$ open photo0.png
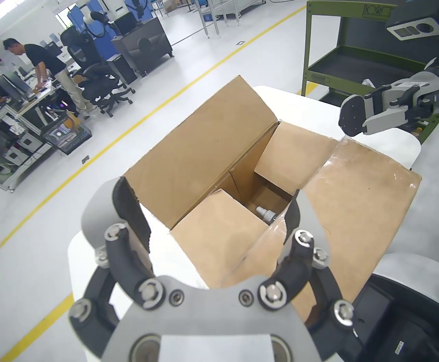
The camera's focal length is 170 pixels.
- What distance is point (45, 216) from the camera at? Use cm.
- That's 176 centimeters.
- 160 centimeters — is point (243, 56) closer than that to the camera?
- no
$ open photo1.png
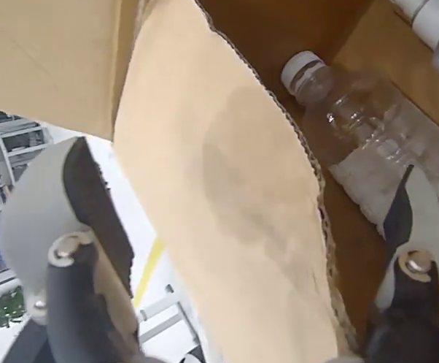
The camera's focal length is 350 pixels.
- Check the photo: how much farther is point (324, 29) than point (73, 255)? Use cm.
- By about 14 centimeters.
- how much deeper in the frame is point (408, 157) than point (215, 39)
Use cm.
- Depth difference is 6 centimeters.
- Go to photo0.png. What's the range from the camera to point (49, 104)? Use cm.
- Roughly 235 centimeters.
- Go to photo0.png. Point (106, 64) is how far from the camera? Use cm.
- It's roughly 240 centimeters from the lens.
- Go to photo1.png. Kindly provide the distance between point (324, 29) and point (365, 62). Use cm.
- Estimated: 4 centimeters.
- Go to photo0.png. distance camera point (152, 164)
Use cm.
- About 29 centimeters.
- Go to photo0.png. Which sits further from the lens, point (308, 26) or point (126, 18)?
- Point (126, 18), it's more distant.
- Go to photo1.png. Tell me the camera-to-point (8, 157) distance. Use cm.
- The camera is 467 centimeters from point (8, 157).
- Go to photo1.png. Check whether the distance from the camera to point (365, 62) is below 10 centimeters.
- no
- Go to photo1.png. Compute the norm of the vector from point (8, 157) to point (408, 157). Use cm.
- 532 centimeters or so.
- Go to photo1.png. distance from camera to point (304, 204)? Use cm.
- Roughly 11 centimeters from the viewpoint.
